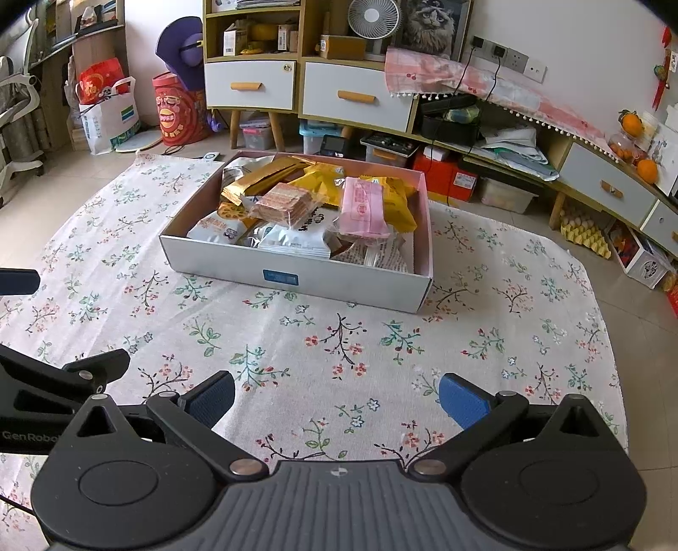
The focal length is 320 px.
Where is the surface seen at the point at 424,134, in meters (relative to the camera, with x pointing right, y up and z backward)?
(0.271, 0.536, -0.895)

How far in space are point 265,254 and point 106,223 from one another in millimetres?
283

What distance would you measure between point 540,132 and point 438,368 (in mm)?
1110

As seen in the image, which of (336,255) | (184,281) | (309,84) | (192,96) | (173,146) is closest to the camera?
(336,255)

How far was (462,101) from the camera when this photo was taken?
769 mm

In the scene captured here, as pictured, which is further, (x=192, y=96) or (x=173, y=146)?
(x=173, y=146)

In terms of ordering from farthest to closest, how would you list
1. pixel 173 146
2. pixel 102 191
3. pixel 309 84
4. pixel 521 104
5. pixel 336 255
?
pixel 173 146, pixel 309 84, pixel 521 104, pixel 102 191, pixel 336 255

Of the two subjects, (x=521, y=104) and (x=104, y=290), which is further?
(x=521, y=104)

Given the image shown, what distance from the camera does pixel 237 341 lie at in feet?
0.817

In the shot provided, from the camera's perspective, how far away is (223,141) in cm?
117.1

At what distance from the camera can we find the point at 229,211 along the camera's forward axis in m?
0.295

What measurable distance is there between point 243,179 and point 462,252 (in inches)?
10.27

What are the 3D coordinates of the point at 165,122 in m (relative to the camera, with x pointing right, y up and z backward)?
(-0.778, 0.788, -1.081)

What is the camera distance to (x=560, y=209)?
947 mm

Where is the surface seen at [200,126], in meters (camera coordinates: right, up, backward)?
(-0.618, 0.764, -1.134)

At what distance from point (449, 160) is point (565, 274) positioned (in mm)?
751

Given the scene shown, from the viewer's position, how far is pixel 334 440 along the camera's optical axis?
20.3cm

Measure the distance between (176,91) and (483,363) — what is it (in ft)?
4.661

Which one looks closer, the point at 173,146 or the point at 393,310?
the point at 393,310

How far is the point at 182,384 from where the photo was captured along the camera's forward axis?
0.717 feet

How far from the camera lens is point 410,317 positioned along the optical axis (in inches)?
10.98

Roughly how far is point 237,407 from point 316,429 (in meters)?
0.059

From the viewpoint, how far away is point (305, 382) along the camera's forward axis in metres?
0.229
